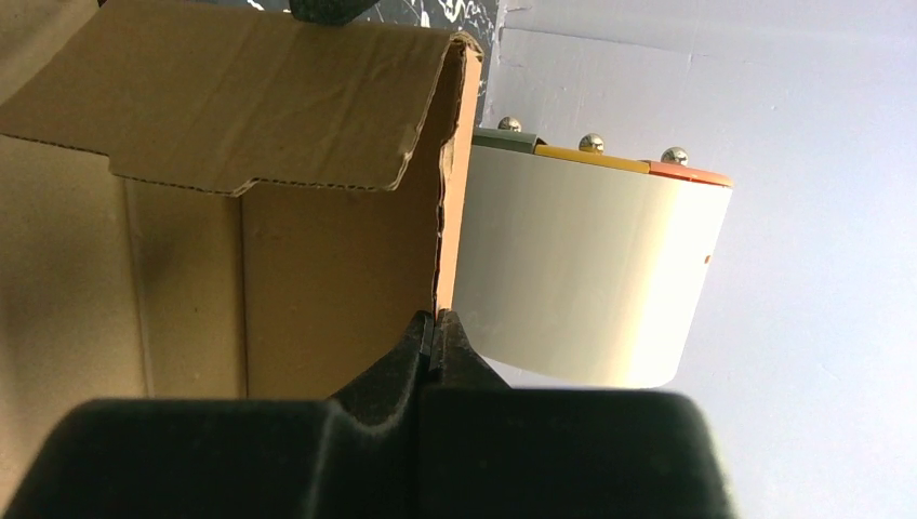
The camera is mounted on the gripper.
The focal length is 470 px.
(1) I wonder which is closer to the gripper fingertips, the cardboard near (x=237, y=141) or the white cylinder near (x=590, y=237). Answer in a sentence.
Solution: The jaws are nearer to one of the cardboard near (x=237, y=141) and the white cylinder near (x=590, y=237), namely the cardboard.
